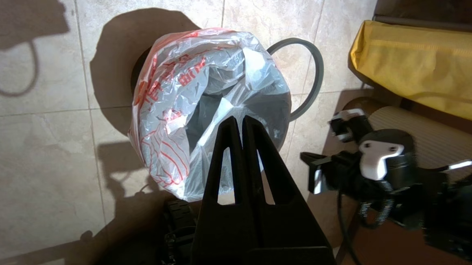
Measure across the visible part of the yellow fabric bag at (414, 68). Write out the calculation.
Physical size: about 19.3 cm
Edge pixels: (411, 99), (420, 27)
Size in pixels = sqrt((420 - 411)^2 + (99 - 27)^2) = 73 px
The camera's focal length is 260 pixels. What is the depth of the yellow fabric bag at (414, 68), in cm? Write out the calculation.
Depth = focal length * physical size / size in pixels = 260 * 19.3 / 73 = 68.7 cm
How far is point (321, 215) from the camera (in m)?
1.182
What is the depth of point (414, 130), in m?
0.754
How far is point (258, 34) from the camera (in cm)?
66.8
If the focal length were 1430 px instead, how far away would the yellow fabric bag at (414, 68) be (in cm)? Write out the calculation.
Depth = focal length * physical size / size in pixels = 1430 * 19.3 / 73 = 378.1 cm
